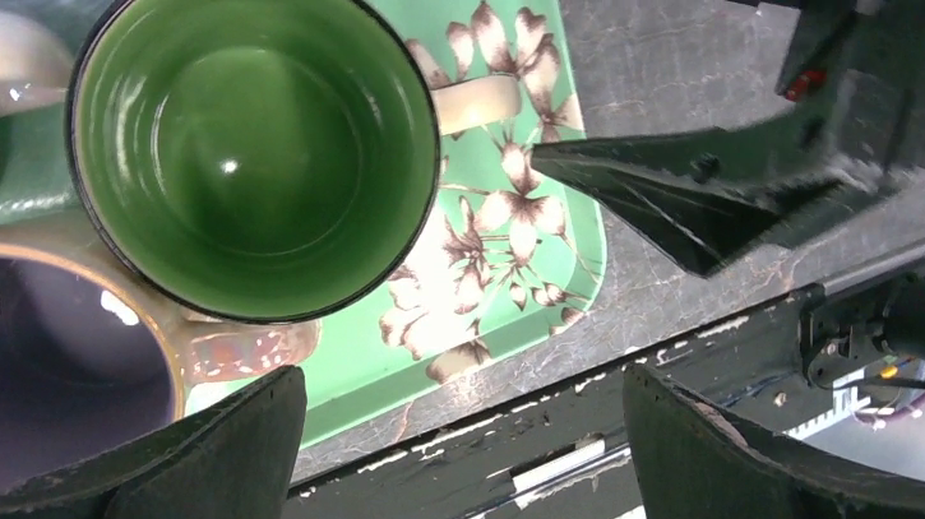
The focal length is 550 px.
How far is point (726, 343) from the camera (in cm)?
39.8
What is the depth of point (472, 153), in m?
0.292
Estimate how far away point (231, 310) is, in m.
0.164
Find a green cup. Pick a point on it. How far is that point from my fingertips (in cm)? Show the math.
Where the fingertips would meet: pixel (460, 376), depth ≈ 14.9 cm
Green cup: pixel (262, 120), depth ≈ 24.3 cm
Forward = object depth - fingertip depth = 24.3 - 14.9 = 9.4 cm
Right of the fingertips ≈ -8.9 cm
Down from the fingertips ≈ -10.2 cm
Total distance = √(forward² + right² + down²) = √(9.4² + (-8.9)² + (-10.2)²) = 16.5 cm
